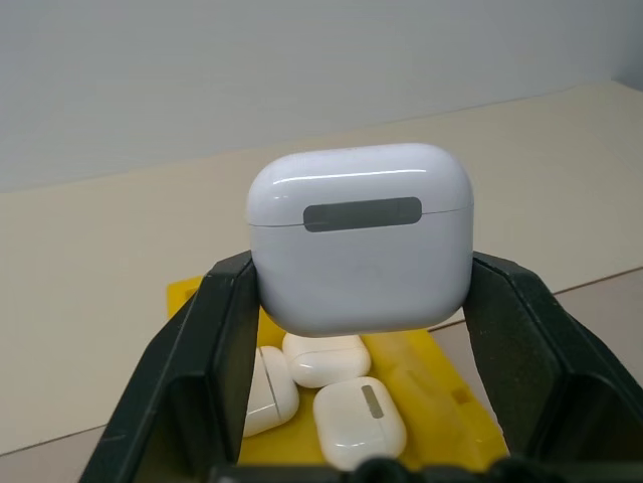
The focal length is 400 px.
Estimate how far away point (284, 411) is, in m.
0.21
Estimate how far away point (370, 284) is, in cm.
8.6
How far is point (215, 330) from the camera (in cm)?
6.6
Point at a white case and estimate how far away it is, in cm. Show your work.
Pixel: (363, 230)
Opposite edges: (252, 249), (471, 230)
Size in pixels = √((471 - 252)² + (249 - 230)²) = 220 px
Real size ≈ 4.7 cm
Depth = focal length × real size / size in pixels = 400 × 4.7 / 220 = 8.5 cm
